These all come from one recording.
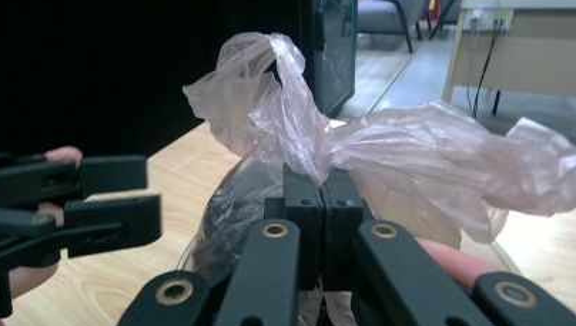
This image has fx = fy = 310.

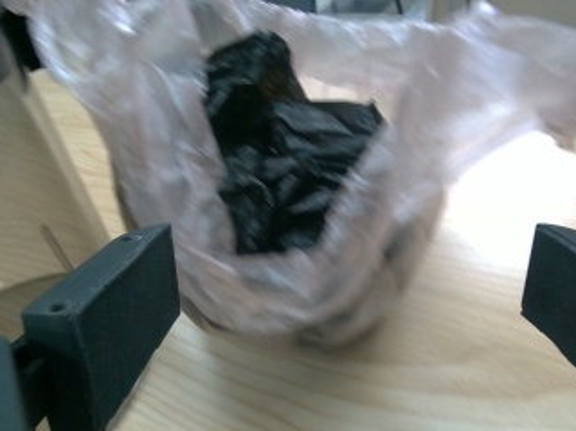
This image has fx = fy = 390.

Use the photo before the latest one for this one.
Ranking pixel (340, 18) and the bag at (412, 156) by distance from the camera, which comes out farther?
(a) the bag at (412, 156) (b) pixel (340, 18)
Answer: (b)
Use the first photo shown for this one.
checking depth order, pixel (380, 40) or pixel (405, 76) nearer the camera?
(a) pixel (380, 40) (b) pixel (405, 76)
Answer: (b)
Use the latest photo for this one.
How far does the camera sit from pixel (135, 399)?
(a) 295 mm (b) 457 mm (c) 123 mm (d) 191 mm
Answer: (d)
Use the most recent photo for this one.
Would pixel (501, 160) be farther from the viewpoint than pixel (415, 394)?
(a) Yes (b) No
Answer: (a)
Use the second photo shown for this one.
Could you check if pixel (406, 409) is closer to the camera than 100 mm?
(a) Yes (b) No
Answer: (b)
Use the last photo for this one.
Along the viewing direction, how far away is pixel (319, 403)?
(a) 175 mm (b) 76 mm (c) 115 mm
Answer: (a)
